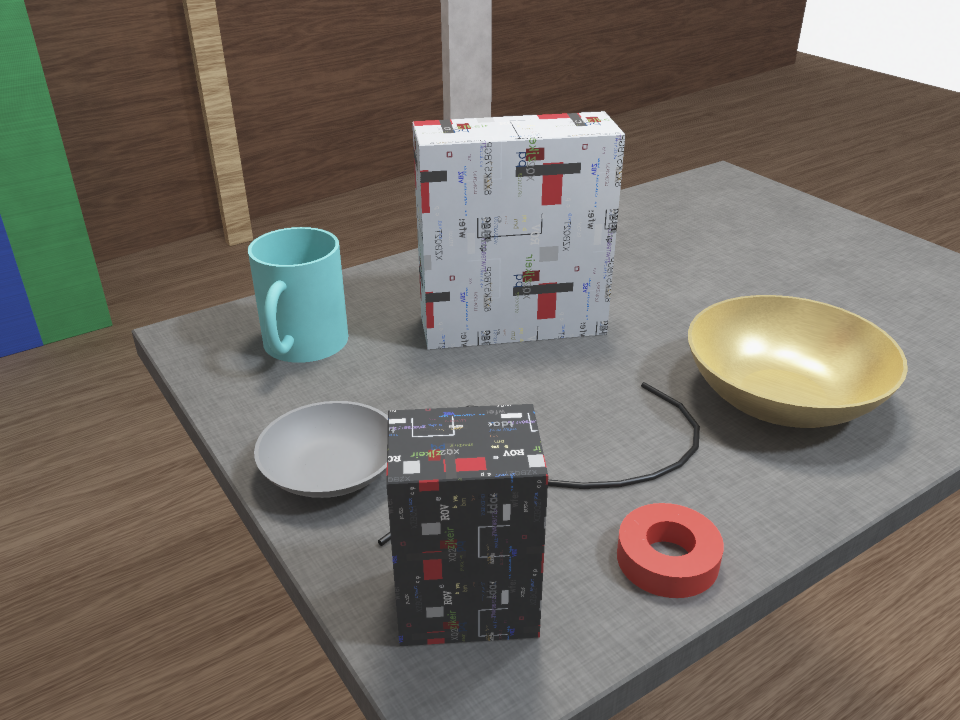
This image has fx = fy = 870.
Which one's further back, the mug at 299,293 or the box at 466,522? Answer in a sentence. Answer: For the mug at 299,293 versus the box at 466,522, the deeper object is the mug.
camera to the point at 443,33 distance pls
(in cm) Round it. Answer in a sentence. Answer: As far as I can tell, the point at 443,33 is 349 cm from the camera.
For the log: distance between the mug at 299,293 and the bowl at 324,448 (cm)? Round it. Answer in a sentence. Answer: The straight-line distance between the mug at 299,293 and the bowl at 324,448 is 15 cm.
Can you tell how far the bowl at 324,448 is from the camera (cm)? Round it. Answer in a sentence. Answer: As far as I can tell, the bowl at 324,448 is 67 cm from the camera.
